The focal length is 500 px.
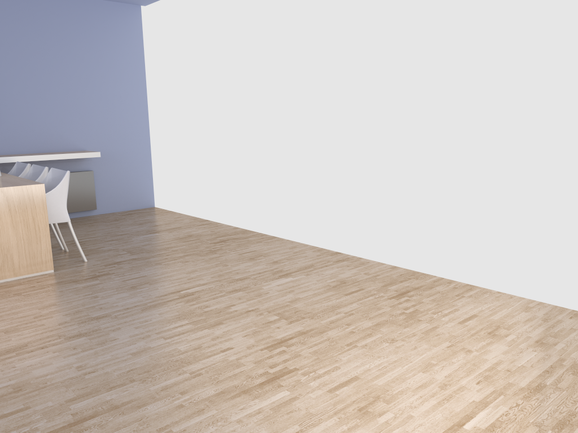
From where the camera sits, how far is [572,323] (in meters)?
2.86

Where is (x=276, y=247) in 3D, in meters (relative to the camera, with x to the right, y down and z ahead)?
(-0.12, 0.29, 4.68)

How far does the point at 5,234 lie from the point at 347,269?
103 inches

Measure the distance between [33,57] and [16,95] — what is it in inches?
18.9

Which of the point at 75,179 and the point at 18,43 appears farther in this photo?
the point at 75,179

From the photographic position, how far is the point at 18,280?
3838 millimetres

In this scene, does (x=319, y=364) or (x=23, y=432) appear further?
(x=319, y=364)

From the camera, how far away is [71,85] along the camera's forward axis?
20.2 feet

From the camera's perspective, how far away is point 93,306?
3260mm

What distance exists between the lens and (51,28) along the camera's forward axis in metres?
5.92

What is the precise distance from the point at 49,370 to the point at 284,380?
1.14 meters

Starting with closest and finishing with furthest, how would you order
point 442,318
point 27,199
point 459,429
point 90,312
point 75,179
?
point 459,429, point 442,318, point 90,312, point 27,199, point 75,179

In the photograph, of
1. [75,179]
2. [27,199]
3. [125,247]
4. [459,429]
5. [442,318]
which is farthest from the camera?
[75,179]

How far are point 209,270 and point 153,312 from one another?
3.00 ft

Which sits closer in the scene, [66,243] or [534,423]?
[534,423]

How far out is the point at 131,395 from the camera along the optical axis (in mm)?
2182

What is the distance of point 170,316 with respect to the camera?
3.07m

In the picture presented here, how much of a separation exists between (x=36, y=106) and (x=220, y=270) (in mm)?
3557

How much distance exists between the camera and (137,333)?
111 inches

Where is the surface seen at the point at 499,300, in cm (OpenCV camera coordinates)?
(136, 54, 323)

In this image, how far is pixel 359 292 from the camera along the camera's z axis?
3.43 m

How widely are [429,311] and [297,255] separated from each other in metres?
1.58

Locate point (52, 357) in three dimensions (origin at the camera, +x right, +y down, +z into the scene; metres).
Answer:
(-1.20, 0.72, 2.55)
